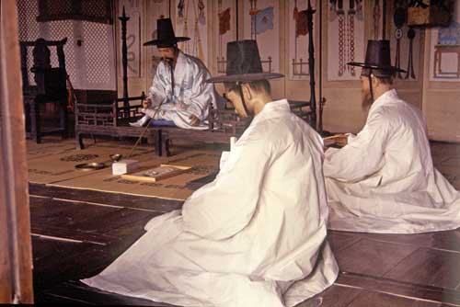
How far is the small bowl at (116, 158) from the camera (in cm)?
614.8
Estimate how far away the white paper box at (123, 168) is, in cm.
577.0
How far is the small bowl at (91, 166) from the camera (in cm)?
609.8
